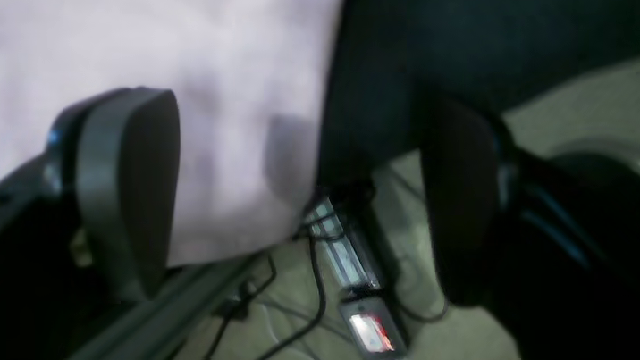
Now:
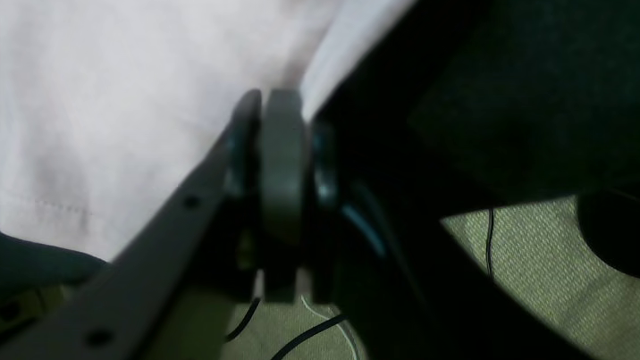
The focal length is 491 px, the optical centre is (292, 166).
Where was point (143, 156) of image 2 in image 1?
hidden
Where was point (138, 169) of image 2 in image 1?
hidden
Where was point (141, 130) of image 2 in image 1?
hidden
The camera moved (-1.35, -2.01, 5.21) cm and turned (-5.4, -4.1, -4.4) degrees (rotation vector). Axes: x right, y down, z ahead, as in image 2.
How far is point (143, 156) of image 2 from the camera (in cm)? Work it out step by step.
Match in image 1: hidden, so can't triangulate
Estimated depth ≈ 14.1 cm
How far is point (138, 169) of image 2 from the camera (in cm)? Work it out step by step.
Match in image 1: hidden, so can't triangulate
Estimated depth ≈ 14.3 cm
